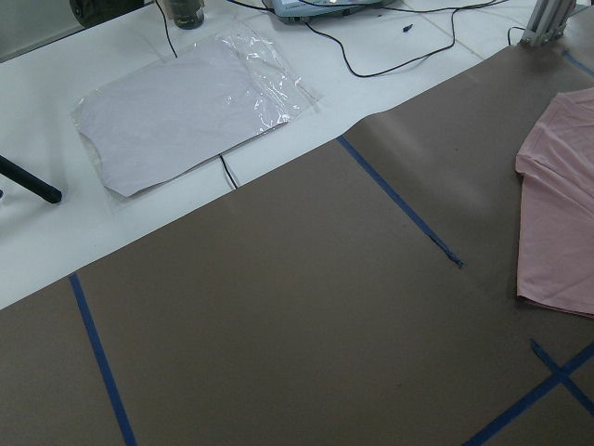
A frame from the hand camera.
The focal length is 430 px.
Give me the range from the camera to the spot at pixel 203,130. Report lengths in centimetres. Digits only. 79.5
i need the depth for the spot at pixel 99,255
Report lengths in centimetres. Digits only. 66.9
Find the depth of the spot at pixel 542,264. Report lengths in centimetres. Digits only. 50.2
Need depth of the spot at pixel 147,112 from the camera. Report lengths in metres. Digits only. 0.827
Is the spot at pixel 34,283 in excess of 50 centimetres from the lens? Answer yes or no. Yes.
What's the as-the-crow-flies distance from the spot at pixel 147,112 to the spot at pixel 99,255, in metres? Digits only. 0.307
